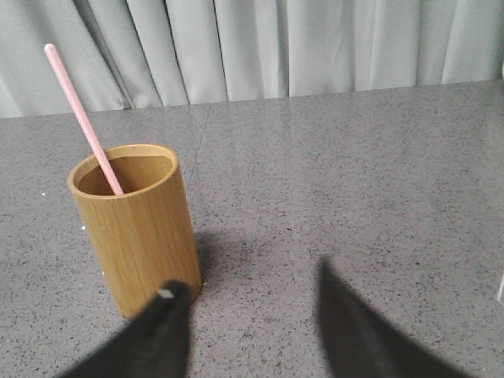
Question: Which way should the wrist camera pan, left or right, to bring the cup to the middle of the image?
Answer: left

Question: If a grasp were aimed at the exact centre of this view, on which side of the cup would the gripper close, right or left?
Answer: right

